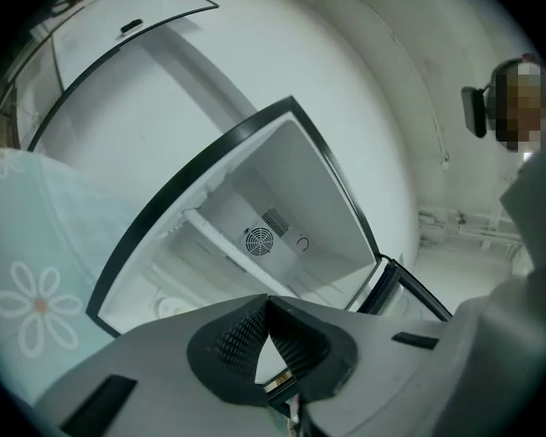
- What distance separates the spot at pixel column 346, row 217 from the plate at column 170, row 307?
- 41.1 cm
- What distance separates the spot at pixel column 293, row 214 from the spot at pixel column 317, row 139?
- 24.9 cm
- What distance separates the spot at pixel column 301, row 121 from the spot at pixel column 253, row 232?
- 28.1 cm
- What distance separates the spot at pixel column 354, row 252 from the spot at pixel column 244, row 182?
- 32.7 cm
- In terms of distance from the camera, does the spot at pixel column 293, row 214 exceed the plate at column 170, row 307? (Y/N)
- Y
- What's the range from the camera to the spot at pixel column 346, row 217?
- 24.6 cm
